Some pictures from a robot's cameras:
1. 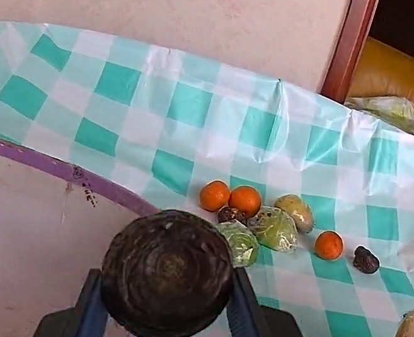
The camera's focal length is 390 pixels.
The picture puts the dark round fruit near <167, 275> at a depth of 4 in.
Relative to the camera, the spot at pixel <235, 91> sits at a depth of 23 in.
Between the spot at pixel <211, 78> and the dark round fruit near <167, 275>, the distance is 20 in.
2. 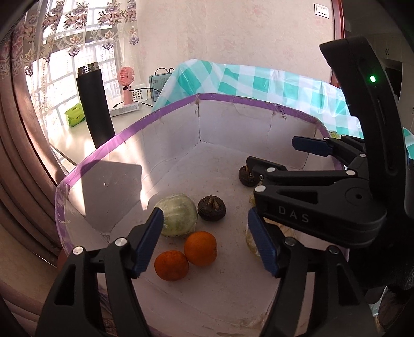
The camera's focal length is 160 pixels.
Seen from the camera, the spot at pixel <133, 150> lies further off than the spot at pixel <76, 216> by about 3 in.
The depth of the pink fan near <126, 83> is 22 in.
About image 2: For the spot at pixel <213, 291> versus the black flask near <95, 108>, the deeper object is the black flask near <95, 108>.
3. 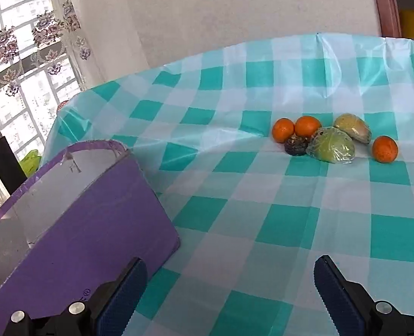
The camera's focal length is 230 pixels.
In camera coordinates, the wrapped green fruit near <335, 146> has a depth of 11 in.
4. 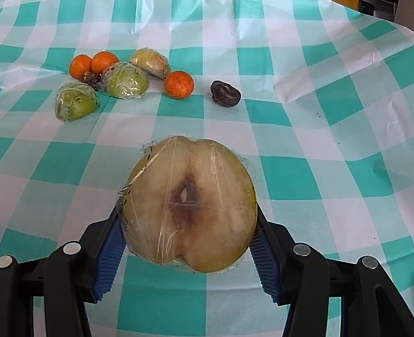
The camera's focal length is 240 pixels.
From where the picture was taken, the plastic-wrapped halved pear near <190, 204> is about 4 in away.
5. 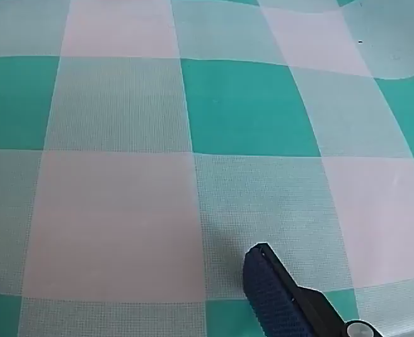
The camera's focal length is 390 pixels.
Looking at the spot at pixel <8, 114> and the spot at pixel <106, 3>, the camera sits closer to the spot at pixel <8, 114>.
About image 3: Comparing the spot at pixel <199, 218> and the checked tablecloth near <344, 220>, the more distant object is the spot at pixel <199, 218>.
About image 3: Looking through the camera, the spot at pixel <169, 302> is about 7 in away.
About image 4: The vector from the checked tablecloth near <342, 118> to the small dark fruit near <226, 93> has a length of 6 in.
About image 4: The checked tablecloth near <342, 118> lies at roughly 11 in from the camera.
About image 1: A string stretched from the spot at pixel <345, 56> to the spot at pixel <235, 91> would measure 18 in.
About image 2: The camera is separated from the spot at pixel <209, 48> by 32 in.
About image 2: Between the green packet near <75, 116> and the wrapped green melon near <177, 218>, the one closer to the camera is the wrapped green melon.
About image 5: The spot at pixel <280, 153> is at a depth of 6 in.
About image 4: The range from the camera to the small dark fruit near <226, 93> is 11 in.
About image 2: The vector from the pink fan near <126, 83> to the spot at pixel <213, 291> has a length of 30 in.
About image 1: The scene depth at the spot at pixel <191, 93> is 23 in.
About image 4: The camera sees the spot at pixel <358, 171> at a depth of 10 in.
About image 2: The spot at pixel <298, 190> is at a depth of 3 in.
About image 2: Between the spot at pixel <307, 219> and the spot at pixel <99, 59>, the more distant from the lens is the spot at pixel <99, 59>.
